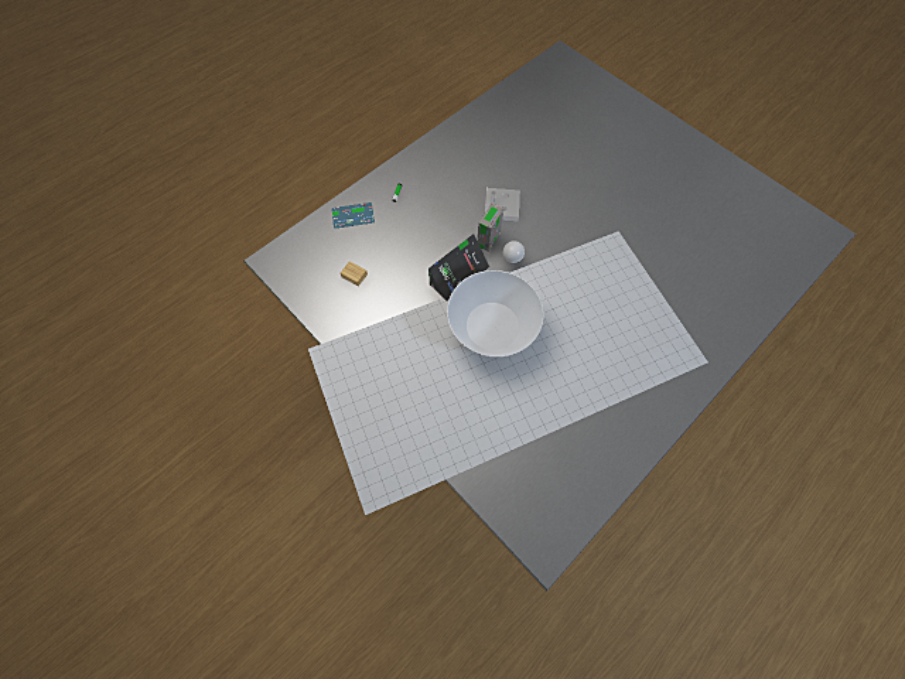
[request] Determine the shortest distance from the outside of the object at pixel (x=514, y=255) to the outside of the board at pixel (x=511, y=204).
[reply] Approx. 7.1 cm.
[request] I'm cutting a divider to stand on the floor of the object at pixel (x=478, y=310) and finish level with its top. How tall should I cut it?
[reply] Approx. 5.9 cm.
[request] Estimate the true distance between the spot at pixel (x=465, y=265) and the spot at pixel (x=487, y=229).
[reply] Approx. 7.9 cm.
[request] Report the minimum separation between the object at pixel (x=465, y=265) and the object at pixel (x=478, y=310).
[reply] Approx. 4.1 cm.
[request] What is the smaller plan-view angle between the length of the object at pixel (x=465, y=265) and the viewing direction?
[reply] Approx. 47°.
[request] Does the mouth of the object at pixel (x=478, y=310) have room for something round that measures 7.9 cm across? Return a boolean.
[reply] True
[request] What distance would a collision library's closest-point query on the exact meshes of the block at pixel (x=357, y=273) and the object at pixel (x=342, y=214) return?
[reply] Approx. 9.6 cm.
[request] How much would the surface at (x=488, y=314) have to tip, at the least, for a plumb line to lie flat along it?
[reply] Approx. 90°.
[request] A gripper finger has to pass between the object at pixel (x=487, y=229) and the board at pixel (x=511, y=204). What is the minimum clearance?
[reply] Approx. 2.2 cm.
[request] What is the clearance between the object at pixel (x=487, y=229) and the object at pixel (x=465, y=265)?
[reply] Approx. 1.5 cm.
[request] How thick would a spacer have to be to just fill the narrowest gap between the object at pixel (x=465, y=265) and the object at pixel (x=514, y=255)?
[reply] Approx. 3.4 cm.
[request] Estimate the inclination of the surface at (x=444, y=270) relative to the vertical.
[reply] Approx. 40°.
